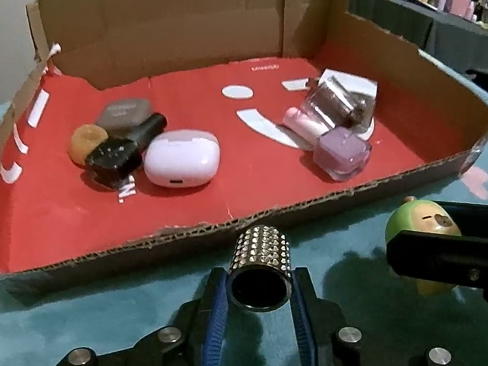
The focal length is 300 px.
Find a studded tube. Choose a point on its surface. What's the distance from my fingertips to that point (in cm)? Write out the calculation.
Where the fingertips would meet: pixel (256, 279), depth ≈ 13.1 cm
Studded tube: pixel (260, 265), depth ≈ 11.1 cm
Forward = object depth - fingertip depth = 11.1 - 13.1 = -2.0 cm
Right of the fingertips ≈ 0.1 cm
Down from the fingertips ≈ -1.1 cm
Distance = √(forward² + right² + down²) = √((-2.0)² + 0.1² + (-1.1)²) = 2.3 cm
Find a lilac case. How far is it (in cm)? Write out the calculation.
Location: (182, 159)
Opposite edges: (143, 158), (220, 158)
Size in the image = 220 - 143 = 77 px
True size ≈ 5.2 cm
Depth = focal length × true size / size in the image = 300 × 5.2 / 77 = 20.3 cm
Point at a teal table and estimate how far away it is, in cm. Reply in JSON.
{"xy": [16, 328], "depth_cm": 12.3}
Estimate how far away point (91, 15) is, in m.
0.24
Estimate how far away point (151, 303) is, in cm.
14.7
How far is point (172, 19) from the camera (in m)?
0.28
